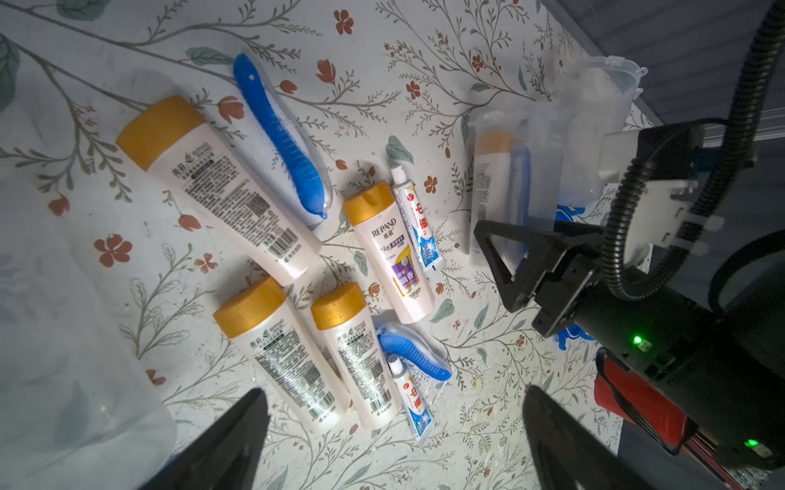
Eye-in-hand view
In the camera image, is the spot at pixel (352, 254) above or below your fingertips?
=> Above.
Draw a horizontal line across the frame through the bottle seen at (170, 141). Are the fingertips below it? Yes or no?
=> Yes.
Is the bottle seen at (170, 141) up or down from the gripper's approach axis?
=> Up.
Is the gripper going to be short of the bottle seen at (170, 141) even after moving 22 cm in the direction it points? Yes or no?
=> No.
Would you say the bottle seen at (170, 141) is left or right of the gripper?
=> left
